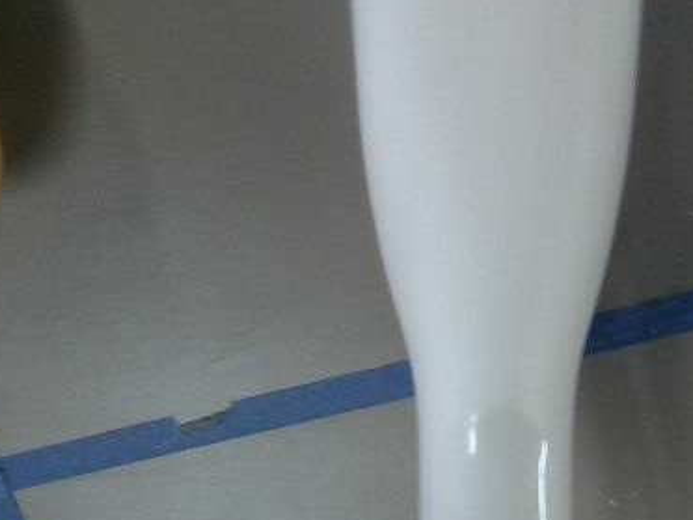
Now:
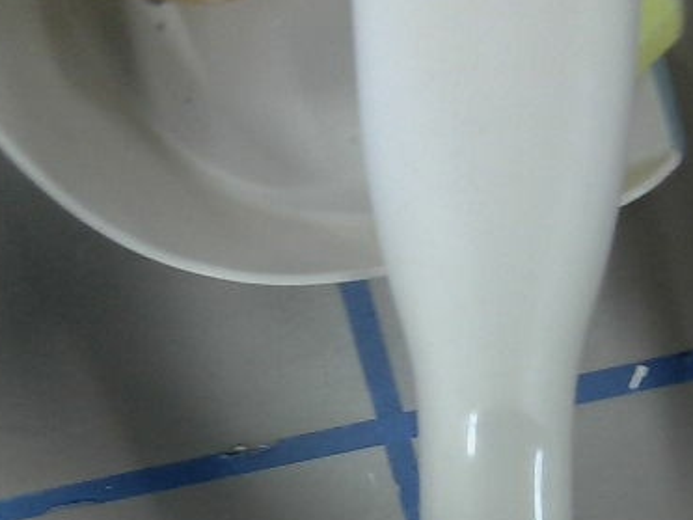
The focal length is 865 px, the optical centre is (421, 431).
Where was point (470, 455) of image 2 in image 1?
moved
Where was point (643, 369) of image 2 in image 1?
out of view
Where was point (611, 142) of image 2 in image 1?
moved
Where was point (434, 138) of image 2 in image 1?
moved
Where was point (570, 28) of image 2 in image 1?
moved
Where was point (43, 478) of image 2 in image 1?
out of view
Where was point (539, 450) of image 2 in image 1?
moved
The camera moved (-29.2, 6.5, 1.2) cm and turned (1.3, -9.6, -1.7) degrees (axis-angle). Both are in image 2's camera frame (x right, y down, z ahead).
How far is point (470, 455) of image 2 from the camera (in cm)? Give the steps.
Match in image 1: it moved, so can't triangulate
Depth ≈ 12.2 cm
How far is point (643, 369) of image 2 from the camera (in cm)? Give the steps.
Match in image 1: out of view, so can't triangulate
Depth ≈ 27.3 cm
